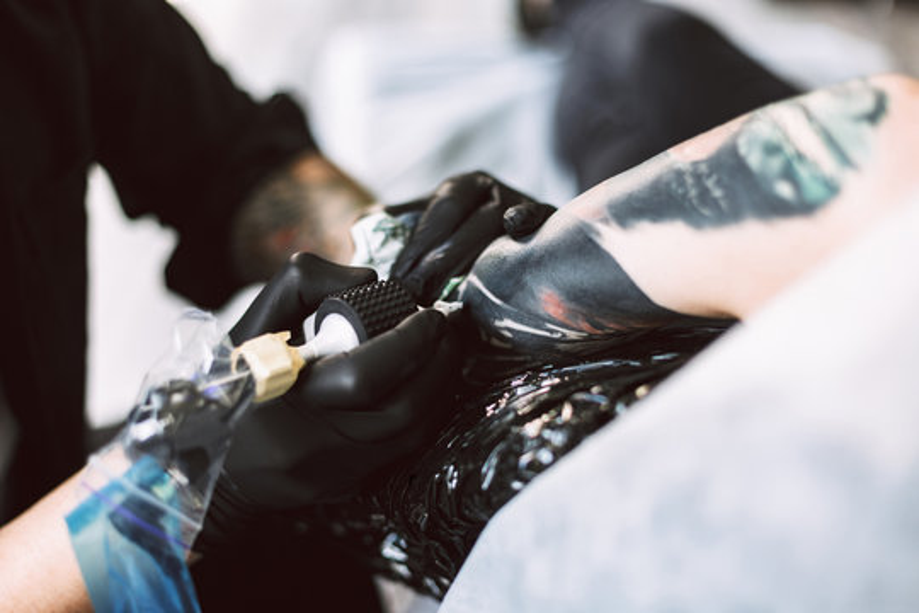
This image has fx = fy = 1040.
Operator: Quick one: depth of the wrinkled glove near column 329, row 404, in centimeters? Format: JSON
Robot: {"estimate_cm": 47.1}
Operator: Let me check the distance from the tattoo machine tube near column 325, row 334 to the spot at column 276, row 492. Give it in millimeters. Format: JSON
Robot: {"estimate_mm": 82}
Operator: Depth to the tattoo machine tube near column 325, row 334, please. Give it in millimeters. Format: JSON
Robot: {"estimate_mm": 487}
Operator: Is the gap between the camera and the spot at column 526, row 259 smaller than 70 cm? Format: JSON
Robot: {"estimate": true}
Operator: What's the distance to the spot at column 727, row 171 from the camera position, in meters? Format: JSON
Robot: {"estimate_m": 0.436}
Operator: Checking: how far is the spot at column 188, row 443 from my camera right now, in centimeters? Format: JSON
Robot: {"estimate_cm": 47.9}
